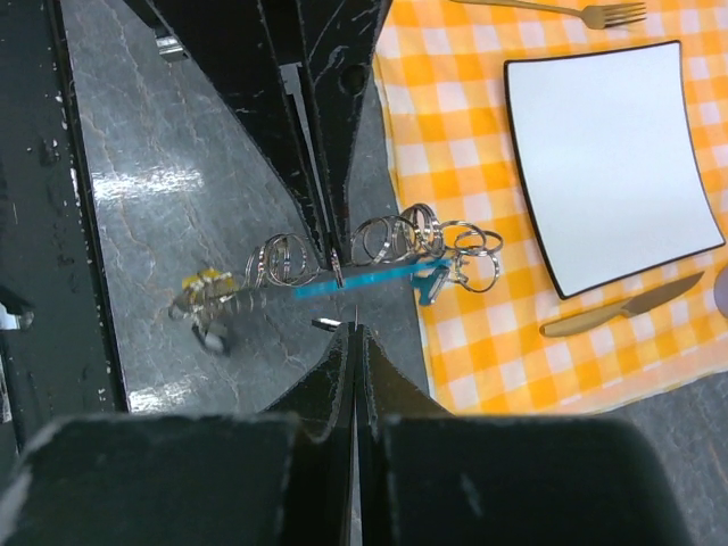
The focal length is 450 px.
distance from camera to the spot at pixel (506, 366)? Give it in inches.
About 15.4 inches
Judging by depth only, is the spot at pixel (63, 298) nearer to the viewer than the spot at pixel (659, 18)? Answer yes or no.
Yes
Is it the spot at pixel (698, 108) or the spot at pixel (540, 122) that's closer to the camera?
The spot at pixel (540, 122)
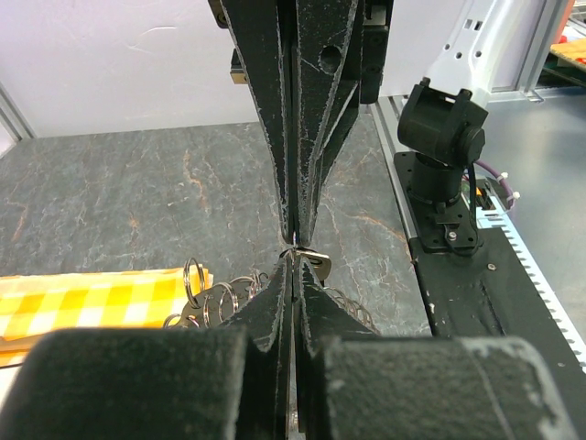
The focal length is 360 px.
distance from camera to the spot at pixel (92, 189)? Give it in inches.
About 22.4 inches
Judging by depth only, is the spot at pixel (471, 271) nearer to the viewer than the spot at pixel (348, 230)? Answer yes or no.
Yes
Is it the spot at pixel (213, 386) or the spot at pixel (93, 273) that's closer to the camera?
The spot at pixel (213, 386)
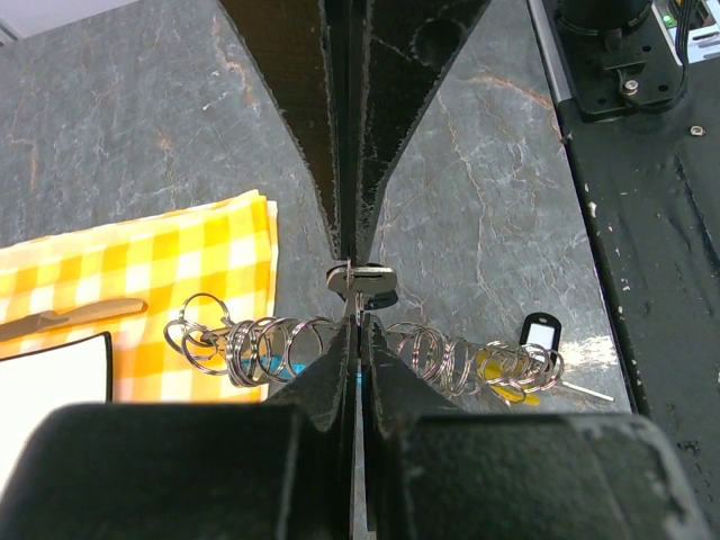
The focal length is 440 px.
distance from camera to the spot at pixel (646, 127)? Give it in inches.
About 12.1 inches
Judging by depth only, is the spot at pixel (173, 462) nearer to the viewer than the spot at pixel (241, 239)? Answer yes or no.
Yes
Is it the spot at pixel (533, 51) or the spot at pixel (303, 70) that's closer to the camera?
The spot at pixel (303, 70)
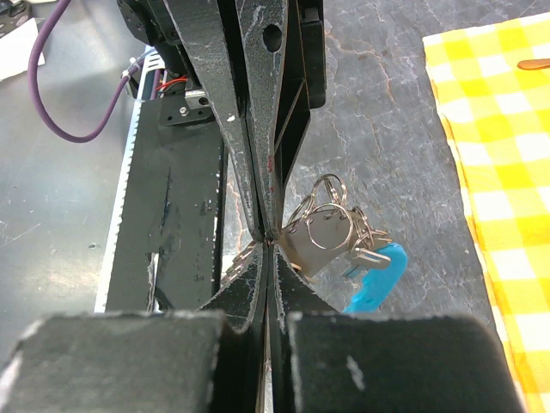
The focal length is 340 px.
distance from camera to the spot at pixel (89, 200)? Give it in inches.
About 15.6 inches
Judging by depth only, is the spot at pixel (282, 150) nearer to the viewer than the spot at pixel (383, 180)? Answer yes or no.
Yes
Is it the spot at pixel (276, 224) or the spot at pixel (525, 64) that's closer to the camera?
The spot at pixel (276, 224)
